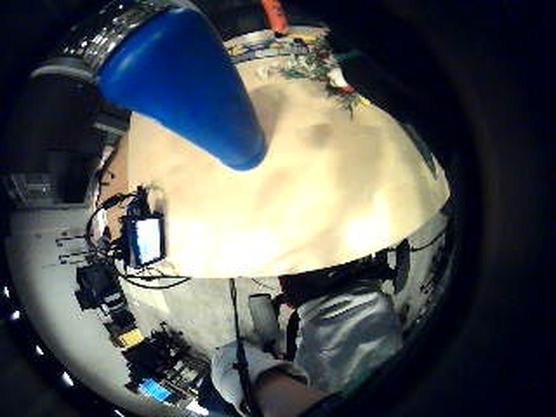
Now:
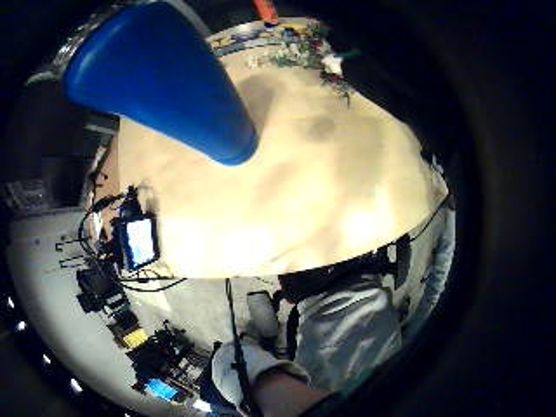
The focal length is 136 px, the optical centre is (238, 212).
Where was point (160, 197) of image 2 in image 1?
[170, 197]
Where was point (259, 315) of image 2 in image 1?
[260, 317]
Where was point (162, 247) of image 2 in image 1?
[168, 247]
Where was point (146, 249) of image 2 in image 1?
[153, 248]
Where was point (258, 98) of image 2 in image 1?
[267, 108]
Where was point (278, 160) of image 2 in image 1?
[285, 167]
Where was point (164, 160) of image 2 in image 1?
[174, 162]
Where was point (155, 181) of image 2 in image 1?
[165, 182]
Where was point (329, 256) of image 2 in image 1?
[329, 259]
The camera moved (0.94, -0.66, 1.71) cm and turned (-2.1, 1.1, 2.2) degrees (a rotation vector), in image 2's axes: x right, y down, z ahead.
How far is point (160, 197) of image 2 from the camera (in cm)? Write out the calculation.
Match in image 1: (170, 197)
Lens distortion: too large to triangulate
Depth by eye ≈ 37.7 cm
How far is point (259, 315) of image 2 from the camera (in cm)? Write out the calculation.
Match in image 1: (260, 317)
Lens distortion: too large to triangulate
Depth by eye ≈ 41.9 cm
